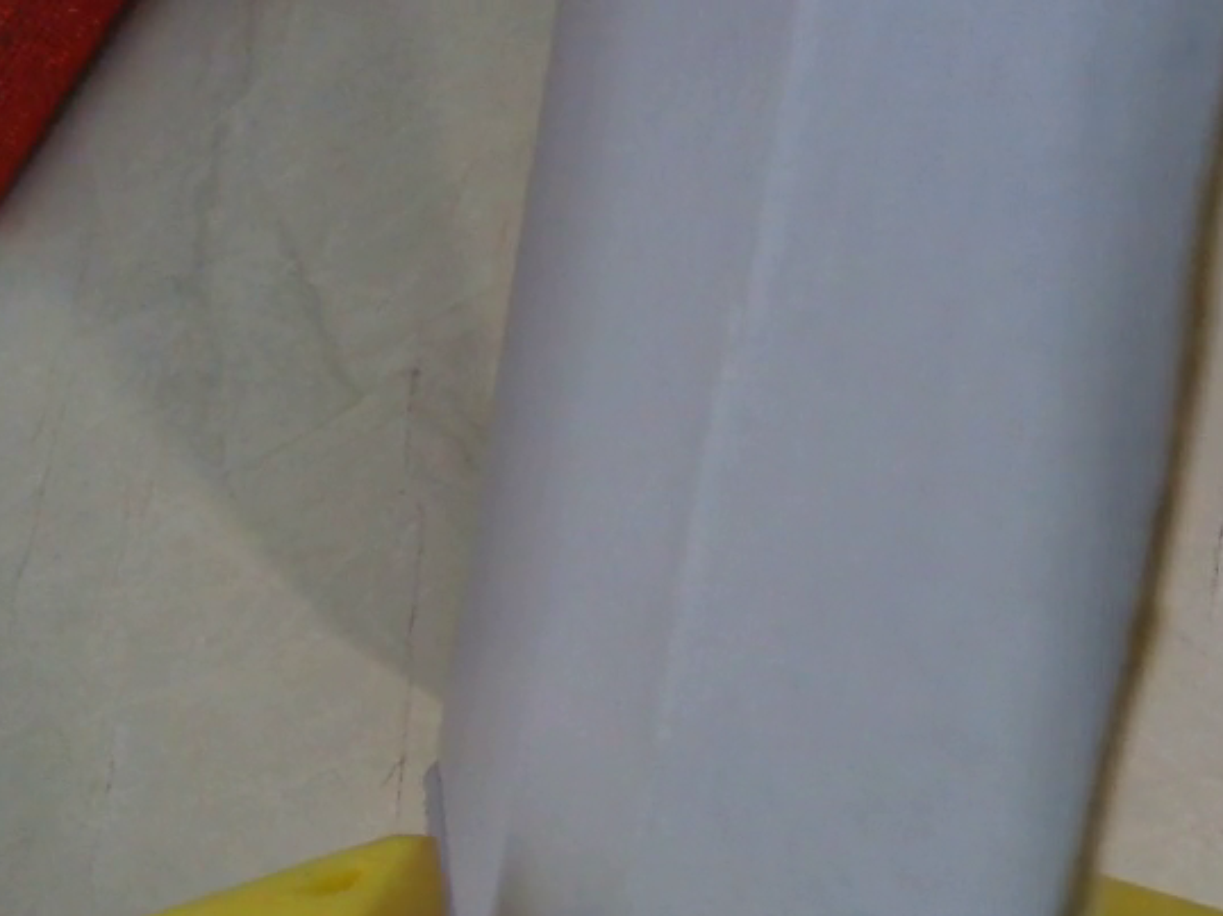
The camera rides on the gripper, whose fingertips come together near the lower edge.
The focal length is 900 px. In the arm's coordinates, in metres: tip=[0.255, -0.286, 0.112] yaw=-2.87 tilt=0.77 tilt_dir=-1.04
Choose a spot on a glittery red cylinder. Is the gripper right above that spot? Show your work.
Glittery red cylinder: at (19, 51)
Going straight down, the gripper lands at: (784, 846)
Offset right in the image ~ -0.206 m
Offset up in the image ~ 0.218 m
Image right, in the arm's axes = (cos(yaw), sin(yaw)) = (cos(-2.87), sin(-2.87)) = (-0.963, -0.268)
Image up, in the arm's axes = (-sin(yaw), cos(yaw)) = (0.268, -0.963)
Move = offset right * image right + offset up * image up = -0.206 * (-0.963, -0.268) + 0.218 * (0.268, -0.963) = (0.257, -0.155) m
Target = tip + move = (0.255, -0.286) + (0.257, -0.155) = (0.512, -0.441) m
Length of the move = sqrt(0.257**2 + (-0.155)**2) = 0.300 m
Lined up (within 0.02 m)? 0.300 >= 0.02, so no
